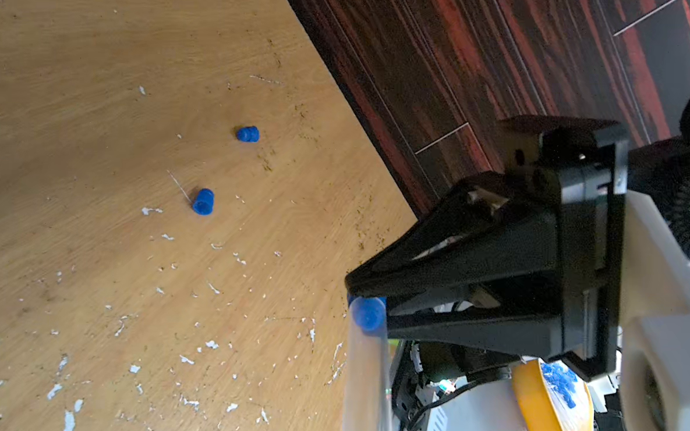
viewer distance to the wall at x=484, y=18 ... 603 mm.
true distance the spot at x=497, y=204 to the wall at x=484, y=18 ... 539 mm.
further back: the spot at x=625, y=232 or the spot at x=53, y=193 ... The spot at x=53, y=193.
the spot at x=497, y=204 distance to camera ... 159 mm.
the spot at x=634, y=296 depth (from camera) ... 134 mm.
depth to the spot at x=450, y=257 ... 148 mm.
